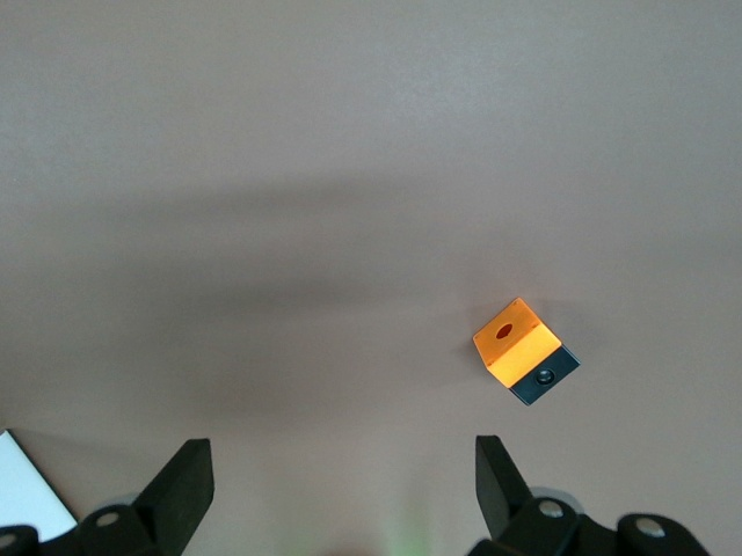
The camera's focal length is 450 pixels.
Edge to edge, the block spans 3.6 inches.
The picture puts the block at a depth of 17.4 inches.
